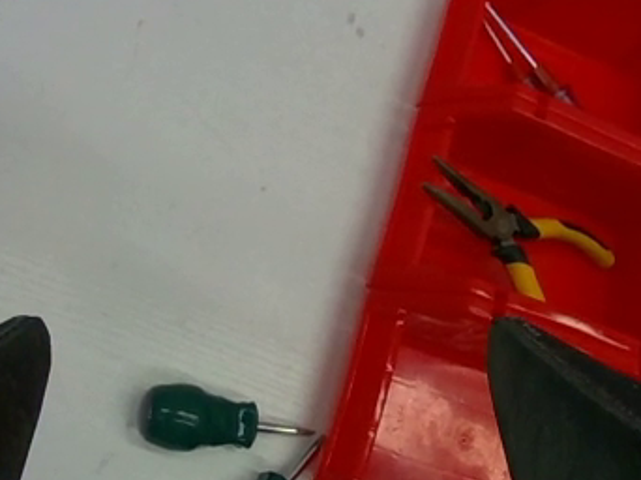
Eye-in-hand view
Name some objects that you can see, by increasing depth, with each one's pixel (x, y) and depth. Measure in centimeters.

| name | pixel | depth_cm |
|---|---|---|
| green screwdriver | [173, 417] | 35.8 |
| yellow and black pliers | [501, 225] | 42.6 |
| thin metal tool | [538, 75] | 49.9 |

